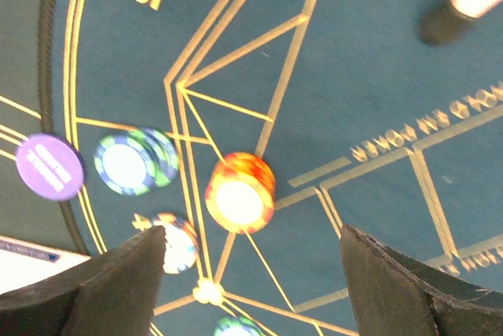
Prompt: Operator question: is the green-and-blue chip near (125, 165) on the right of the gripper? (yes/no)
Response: no

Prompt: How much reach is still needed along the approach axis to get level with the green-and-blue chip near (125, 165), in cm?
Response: 8.1 cm

